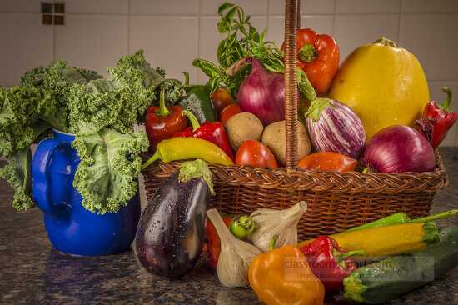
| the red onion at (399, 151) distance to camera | 118cm |
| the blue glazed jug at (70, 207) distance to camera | 114cm |
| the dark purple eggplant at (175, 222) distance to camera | 106cm |
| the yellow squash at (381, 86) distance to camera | 133cm |
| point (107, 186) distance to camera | 112cm |
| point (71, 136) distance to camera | 114cm |
